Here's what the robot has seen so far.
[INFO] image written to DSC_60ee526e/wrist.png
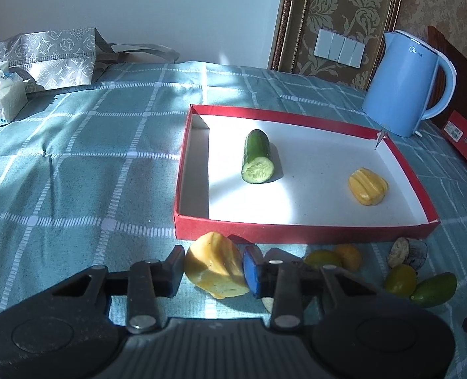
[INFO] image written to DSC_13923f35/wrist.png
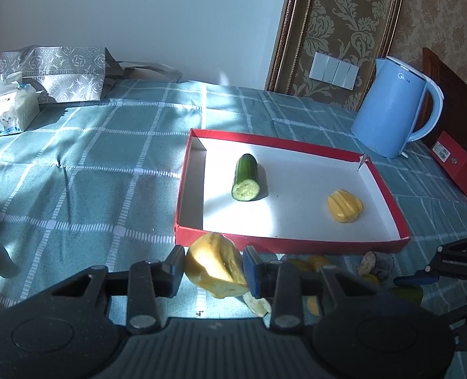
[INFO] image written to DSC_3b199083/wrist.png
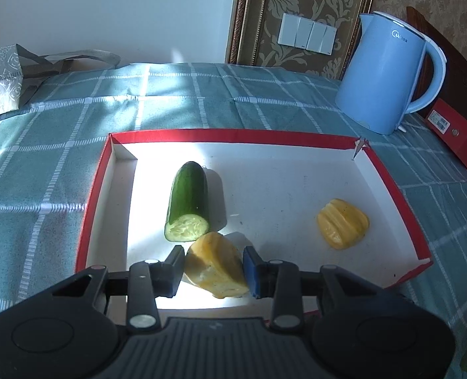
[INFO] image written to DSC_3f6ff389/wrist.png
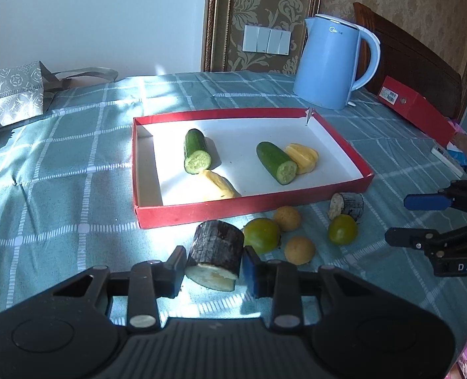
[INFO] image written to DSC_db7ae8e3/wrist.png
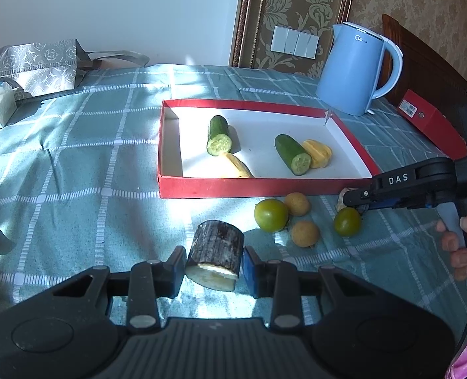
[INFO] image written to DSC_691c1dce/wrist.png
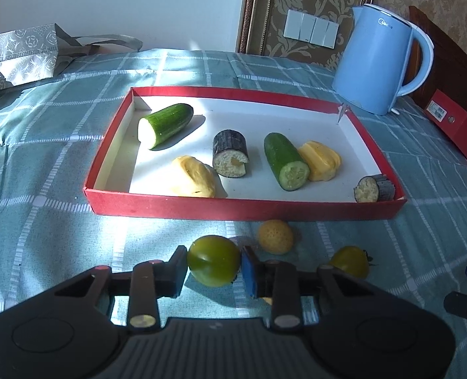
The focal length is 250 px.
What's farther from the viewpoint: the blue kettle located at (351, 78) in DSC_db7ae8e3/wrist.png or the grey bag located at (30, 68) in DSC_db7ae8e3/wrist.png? The blue kettle is farther.
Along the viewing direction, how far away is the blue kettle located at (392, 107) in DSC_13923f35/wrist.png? That's 46.4 cm.
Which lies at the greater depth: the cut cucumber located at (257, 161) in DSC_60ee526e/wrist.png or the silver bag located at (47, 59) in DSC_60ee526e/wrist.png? The farther one is the silver bag.
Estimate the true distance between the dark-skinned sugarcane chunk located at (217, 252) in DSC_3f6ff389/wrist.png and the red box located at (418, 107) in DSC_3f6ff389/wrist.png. Approximately 77.2 cm.
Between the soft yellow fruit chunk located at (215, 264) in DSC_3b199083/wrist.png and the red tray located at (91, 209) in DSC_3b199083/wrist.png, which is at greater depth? The red tray is the farther one.
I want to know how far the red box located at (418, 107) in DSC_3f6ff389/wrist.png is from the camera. It's about 56.2 cm away.
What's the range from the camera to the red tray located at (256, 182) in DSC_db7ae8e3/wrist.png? It's about 26.6 cm away.
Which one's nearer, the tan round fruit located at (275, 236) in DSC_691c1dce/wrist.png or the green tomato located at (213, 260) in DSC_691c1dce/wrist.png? Closer: the green tomato
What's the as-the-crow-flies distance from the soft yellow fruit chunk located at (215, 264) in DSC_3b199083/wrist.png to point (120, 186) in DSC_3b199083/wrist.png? About 14.1 cm apart.
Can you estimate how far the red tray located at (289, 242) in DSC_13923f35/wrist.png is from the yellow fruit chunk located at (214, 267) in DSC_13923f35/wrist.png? Best guess: 13.2 cm.
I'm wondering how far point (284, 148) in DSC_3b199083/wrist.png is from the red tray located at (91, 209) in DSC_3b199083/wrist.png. Around 21.5 cm.
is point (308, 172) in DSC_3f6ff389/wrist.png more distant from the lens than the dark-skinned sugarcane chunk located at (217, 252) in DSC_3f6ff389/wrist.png Yes.
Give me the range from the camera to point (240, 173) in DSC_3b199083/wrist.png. I'd estimate 25.8 cm.
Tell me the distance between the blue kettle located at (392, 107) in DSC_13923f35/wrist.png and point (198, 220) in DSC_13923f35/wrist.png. Roughly 50.6 cm in a straight line.
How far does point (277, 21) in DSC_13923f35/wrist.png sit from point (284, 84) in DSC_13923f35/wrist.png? 19.5 cm or so.
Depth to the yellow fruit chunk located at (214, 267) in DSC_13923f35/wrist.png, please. I'd say 13.0 cm.
